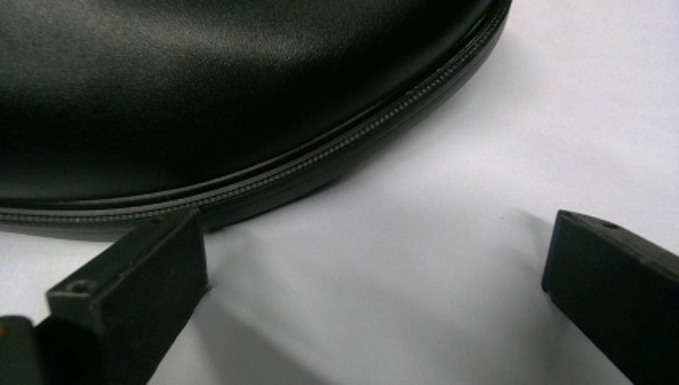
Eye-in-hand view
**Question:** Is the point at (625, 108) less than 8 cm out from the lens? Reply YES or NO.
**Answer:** NO

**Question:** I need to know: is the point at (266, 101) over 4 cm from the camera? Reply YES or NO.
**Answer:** YES

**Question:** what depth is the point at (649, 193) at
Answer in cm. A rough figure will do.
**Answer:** 12 cm

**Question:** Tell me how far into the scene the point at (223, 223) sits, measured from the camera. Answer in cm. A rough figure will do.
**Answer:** 12 cm

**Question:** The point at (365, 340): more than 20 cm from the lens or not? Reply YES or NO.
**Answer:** NO

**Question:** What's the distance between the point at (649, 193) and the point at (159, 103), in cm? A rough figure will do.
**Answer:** 17 cm

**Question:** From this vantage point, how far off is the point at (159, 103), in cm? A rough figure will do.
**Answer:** 10 cm

